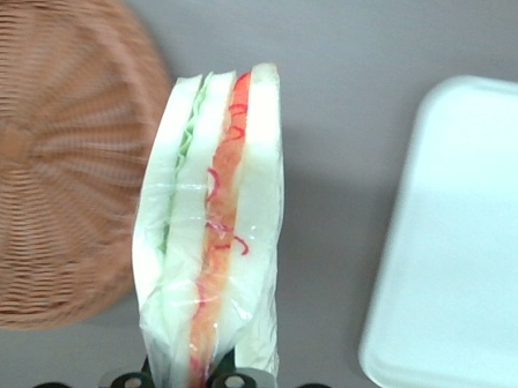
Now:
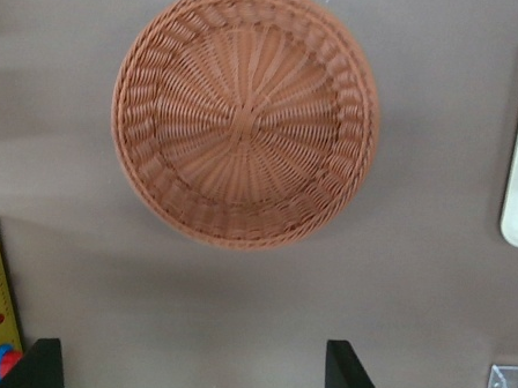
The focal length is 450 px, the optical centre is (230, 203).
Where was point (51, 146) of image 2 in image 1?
out of view
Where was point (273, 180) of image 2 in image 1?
[53, 233]
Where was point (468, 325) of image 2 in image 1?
out of view
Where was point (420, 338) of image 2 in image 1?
out of view
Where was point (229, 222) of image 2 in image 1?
out of view
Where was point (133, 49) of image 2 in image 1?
out of view
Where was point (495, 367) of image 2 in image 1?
out of view
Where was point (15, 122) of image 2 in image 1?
out of view
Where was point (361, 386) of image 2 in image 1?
on the gripper
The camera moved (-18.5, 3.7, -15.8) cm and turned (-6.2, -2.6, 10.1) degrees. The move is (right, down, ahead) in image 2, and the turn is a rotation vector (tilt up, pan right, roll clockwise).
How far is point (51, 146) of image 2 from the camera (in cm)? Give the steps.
In image 1: out of view, so can't triangulate
Estimated depth: about 58.4 cm
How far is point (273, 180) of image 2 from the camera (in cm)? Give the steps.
In image 1: (53, 233)
Lens distortion: small
With the camera's turn undone = (53, 233) rotated by (6.2, 2.6, -10.1) degrees = (80, 213)
Shift in x = 80 - 273 = -193 px
Pixels from centre = 80 - 230 = -150 px
Depth = (focal length * move right - pixels from centre * move ahead) / shift = (450 * (-18.5) - (-150) * (-15.8)) / (-193) = (-8325 - 2370) / (-193) = -10695 / (-193) = 55.4 cm
